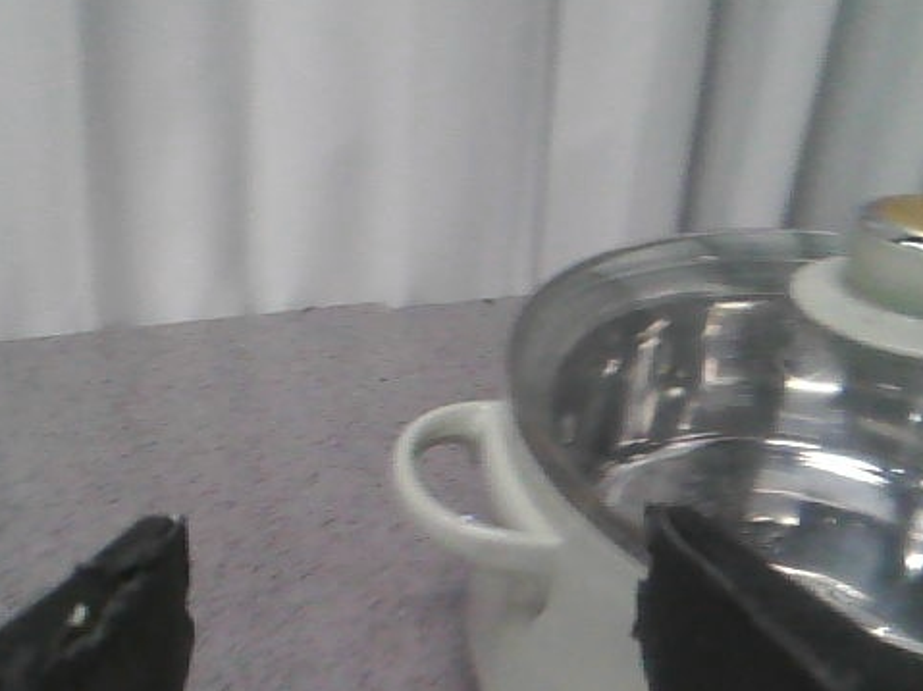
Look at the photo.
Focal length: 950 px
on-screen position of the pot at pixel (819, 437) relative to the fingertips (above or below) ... above
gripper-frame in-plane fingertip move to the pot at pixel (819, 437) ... right: 17.9 centimetres; down: 10.8 centimetres
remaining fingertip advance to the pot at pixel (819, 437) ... 27.5 centimetres
